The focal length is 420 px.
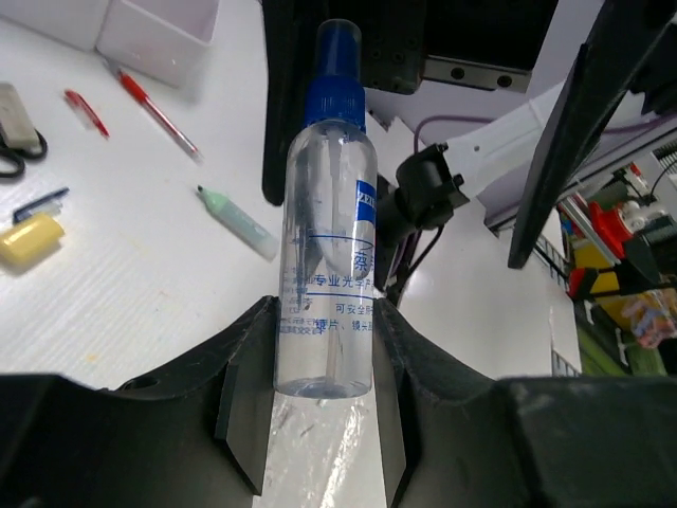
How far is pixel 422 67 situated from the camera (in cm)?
18.4

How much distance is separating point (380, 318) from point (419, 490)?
0.053m

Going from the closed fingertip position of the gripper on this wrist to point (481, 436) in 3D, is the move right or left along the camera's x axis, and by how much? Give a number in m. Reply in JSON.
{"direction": "right", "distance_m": 0.020}

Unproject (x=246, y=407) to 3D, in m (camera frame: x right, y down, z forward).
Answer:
(-0.021, 0.033, 0.093)

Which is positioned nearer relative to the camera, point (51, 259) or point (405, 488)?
point (405, 488)

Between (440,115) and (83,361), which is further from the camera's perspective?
(440,115)

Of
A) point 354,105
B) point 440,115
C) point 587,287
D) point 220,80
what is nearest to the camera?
point 354,105

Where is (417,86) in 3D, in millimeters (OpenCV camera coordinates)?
(35, -79, 188)

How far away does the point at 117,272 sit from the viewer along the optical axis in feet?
1.110

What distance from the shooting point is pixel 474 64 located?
0.583 ft

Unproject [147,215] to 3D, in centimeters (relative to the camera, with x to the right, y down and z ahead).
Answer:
(-17.7, -4.1, 37.7)

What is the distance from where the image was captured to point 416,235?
65.5cm

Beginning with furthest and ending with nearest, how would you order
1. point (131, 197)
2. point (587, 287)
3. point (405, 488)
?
point (587, 287) → point (131, 197) → point (405, 488)

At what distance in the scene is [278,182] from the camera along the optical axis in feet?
0.508

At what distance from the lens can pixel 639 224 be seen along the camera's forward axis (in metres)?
1.289

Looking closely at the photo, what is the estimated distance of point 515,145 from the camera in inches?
17.75

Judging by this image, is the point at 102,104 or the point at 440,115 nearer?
the point at 102,104

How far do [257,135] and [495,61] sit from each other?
0.390 meters

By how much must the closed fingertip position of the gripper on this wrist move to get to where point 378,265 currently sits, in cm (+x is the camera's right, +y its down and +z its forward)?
(5.5, -0.9, 41.1)

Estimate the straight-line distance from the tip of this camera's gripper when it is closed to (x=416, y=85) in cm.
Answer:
11.0

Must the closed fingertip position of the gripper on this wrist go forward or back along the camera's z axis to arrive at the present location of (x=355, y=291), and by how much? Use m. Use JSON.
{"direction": "back", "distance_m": 0.024}

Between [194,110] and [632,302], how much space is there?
408.1cm

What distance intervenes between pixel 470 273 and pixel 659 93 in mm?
388

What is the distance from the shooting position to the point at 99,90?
399 millimetres

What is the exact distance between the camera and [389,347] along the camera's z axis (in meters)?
0.096

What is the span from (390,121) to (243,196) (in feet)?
1.400

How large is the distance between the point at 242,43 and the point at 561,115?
56.3 centimetres
